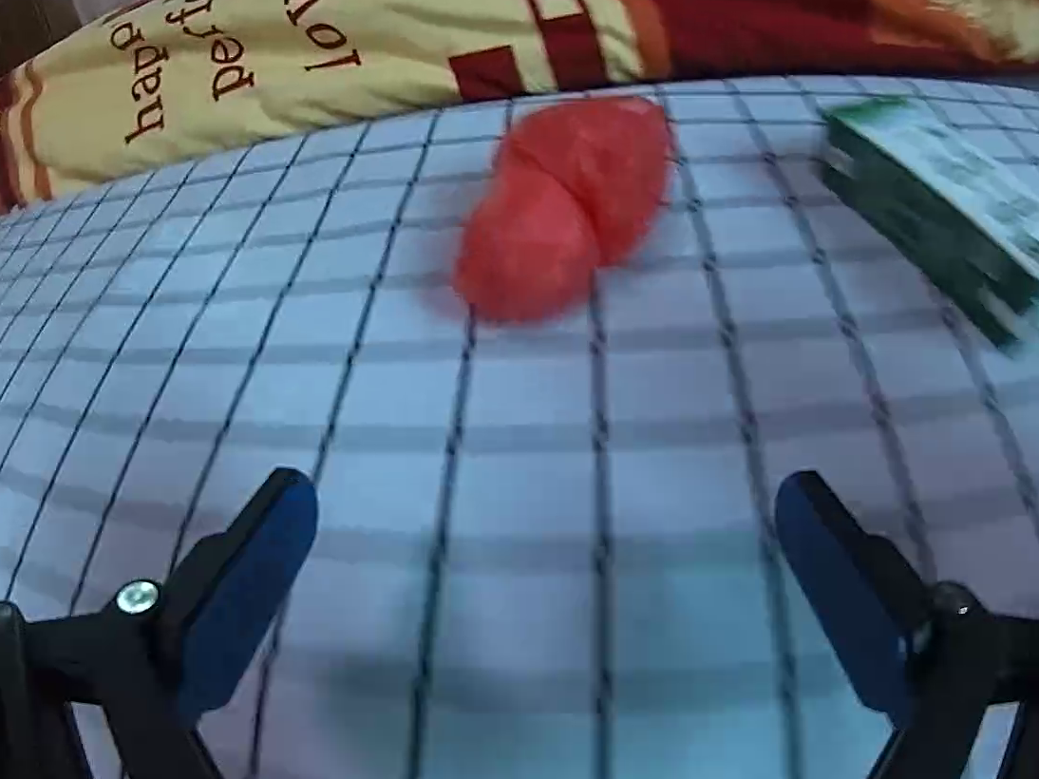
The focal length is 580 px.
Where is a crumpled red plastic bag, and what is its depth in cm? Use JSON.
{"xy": [568, 212], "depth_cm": 19.1}
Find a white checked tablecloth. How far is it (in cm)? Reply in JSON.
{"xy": [463, 473], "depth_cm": 16.9}
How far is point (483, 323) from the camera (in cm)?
21.3
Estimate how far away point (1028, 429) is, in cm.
14.0
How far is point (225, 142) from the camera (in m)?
0.375
